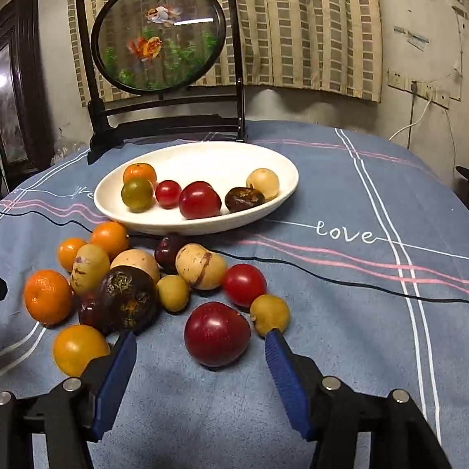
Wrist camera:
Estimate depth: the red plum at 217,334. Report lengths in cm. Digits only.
13.9
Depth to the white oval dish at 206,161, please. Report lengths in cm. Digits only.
37.5
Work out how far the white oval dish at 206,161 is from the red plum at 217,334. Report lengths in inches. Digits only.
12.4
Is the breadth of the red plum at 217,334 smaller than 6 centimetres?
yes
